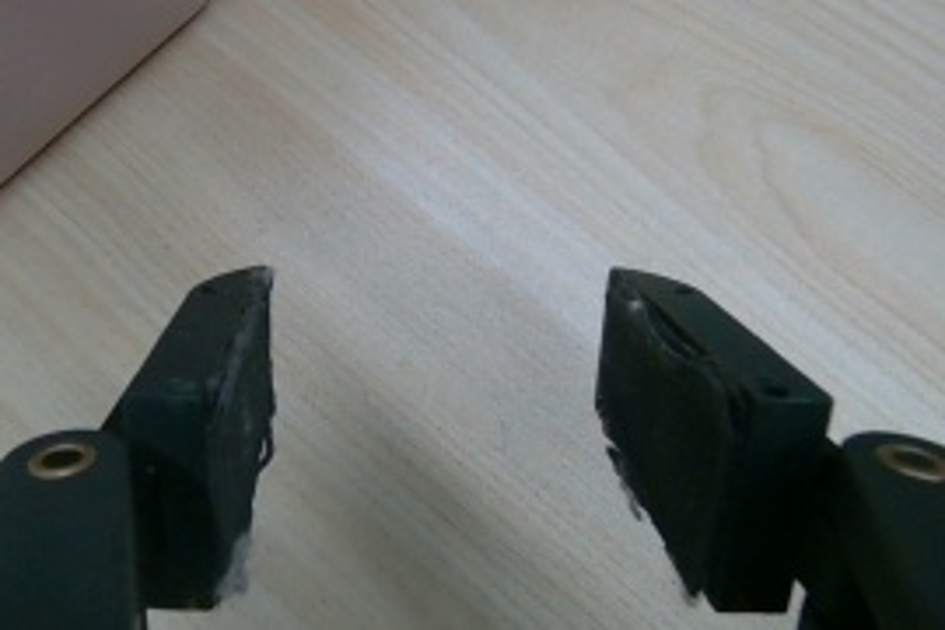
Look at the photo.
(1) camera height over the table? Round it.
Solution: 14 cm
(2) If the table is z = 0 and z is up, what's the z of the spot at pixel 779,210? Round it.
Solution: 0 cm
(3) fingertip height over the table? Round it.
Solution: 3 cm
